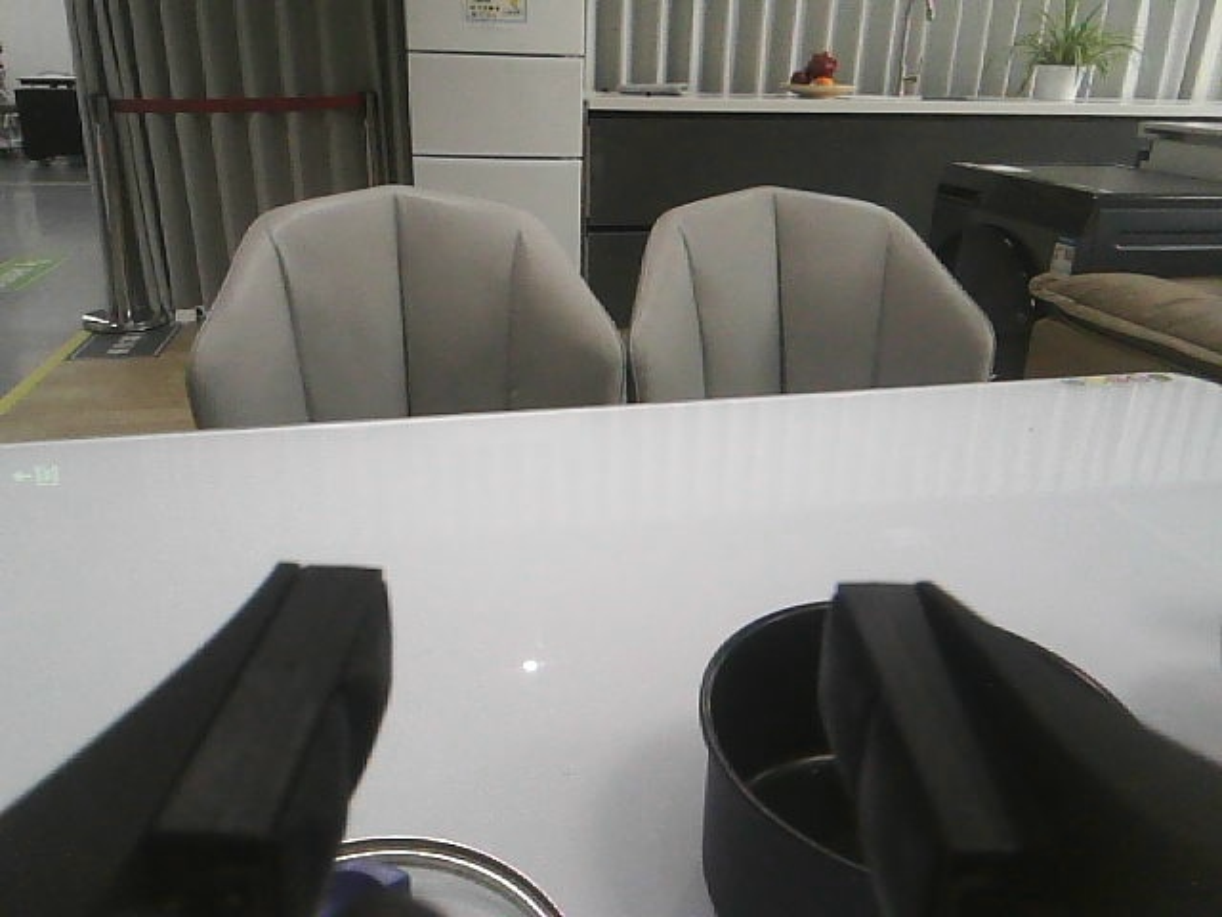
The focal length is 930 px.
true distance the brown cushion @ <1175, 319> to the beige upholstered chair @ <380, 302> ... 133.8 cm
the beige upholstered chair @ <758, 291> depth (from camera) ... 125.7 cm
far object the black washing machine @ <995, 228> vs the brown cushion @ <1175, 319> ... the black washing machine
